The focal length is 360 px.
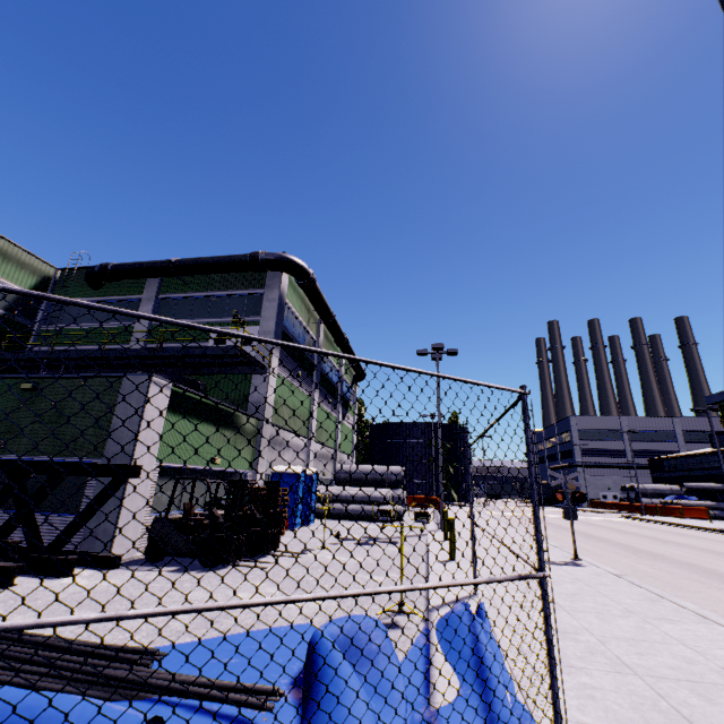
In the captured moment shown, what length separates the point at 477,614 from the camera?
6.16 m

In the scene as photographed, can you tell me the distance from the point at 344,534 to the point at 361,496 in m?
7.36

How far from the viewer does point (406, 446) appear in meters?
58.4

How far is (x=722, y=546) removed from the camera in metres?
18.8

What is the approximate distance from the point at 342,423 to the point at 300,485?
58.8 feet

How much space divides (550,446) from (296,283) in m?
72.0

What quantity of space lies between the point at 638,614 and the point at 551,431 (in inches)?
2980

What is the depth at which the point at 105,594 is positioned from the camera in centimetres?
704

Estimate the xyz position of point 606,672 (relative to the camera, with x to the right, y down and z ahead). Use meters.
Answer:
(3.03, 3.84, 4.48)

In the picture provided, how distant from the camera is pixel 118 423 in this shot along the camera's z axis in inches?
416

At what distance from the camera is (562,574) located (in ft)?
32.1

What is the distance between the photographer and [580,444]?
59.6 meters

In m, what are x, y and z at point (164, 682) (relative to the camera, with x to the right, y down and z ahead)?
(-1.94, 3.15, 3.55)

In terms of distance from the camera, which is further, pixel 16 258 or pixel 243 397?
pixel 16 258

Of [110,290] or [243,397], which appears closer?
[243,397]

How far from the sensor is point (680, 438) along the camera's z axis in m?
60.1

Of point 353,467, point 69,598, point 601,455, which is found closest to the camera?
point 69,598

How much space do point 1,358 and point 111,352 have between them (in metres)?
6.44

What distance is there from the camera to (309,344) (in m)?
26.9

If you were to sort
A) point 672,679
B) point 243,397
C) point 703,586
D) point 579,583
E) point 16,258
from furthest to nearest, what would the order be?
point 16,258 → point 243,397 → point 703,586 → point 579,583 → point 672,679

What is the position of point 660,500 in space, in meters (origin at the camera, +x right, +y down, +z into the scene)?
(37.49, 17.43, 45.53)

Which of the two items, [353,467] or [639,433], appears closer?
[353,467]

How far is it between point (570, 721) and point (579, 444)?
219 feet
